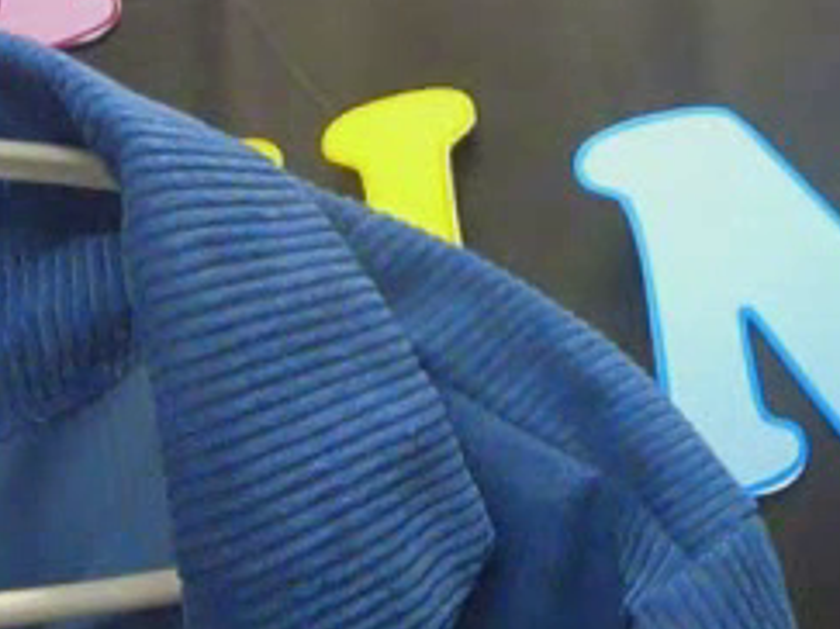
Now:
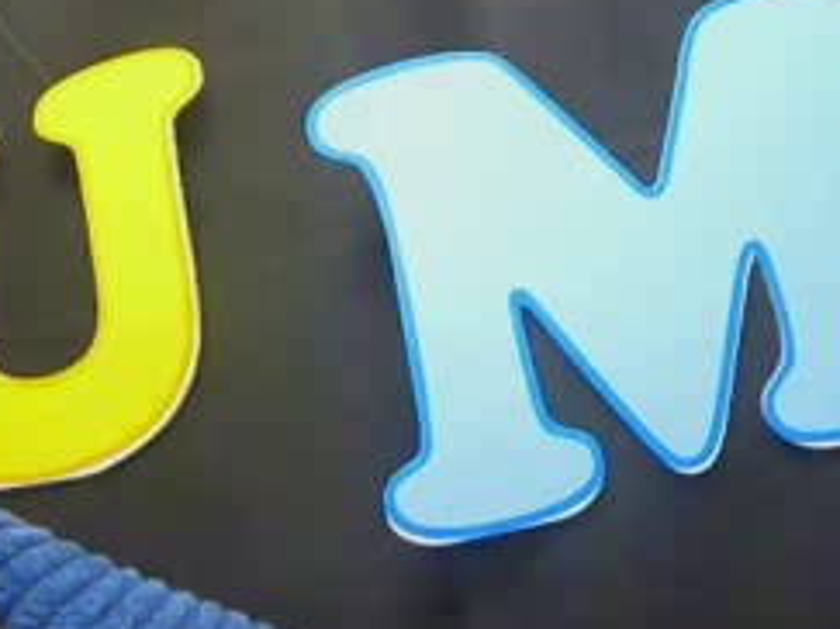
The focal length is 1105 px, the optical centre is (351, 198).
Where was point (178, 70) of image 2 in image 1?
[453, 108]
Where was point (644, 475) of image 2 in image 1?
[838, 460]
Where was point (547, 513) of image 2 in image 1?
[760, 487]
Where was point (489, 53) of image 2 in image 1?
[723, 107]
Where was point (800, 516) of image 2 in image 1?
out of view
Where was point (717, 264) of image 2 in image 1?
out of view
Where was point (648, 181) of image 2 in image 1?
out of view
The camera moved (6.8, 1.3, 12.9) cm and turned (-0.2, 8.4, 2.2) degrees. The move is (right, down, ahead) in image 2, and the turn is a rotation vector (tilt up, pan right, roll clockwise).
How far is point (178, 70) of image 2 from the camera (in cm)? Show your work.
In image 1: (453, 108)
Lens distortion: too large to triangulate
Depth ≈ 72.2 cm
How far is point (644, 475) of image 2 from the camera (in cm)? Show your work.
In image 1: (838, 460)
Lens distortion: too large to triangulate
Depth ≈ 54.3 cm
